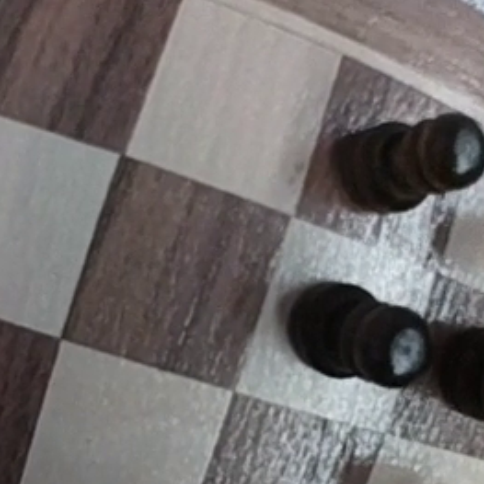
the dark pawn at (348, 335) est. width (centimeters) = 1.2
